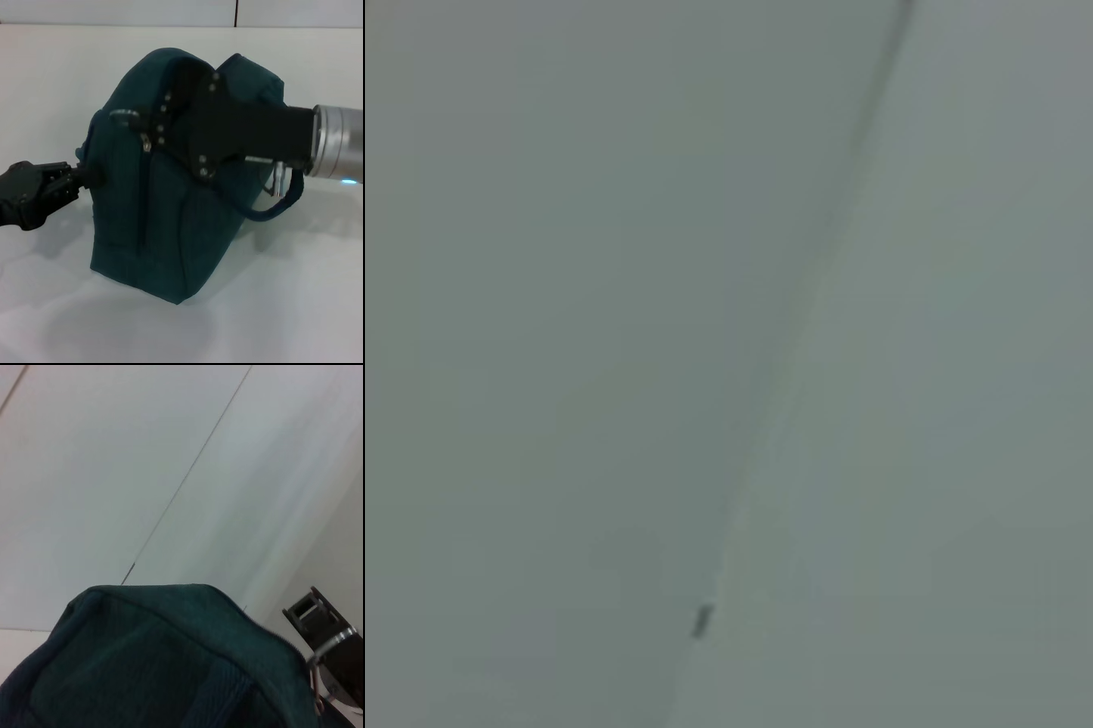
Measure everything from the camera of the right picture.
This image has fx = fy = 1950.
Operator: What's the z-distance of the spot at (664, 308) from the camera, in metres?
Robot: around 1.362 m
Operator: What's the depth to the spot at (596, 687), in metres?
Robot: around 1.347 m
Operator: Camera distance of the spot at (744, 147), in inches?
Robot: around 53.7 in
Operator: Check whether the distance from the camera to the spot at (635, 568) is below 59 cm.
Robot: no
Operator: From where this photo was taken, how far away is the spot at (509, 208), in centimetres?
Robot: around 136.5 cm
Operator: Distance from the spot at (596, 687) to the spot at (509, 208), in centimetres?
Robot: around 33.6 cm
